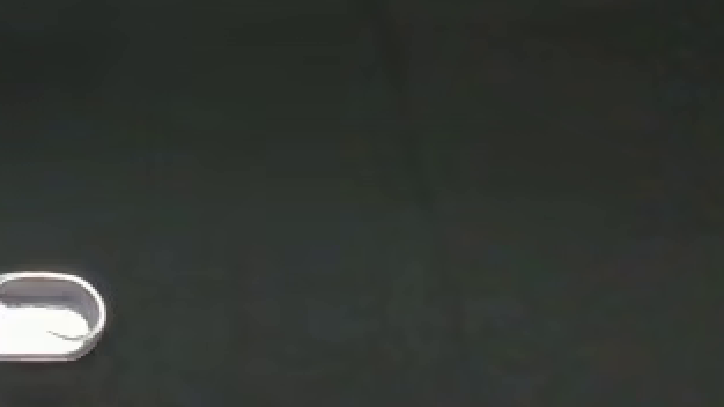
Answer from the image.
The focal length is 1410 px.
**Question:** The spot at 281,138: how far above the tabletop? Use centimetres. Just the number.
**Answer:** 0.0

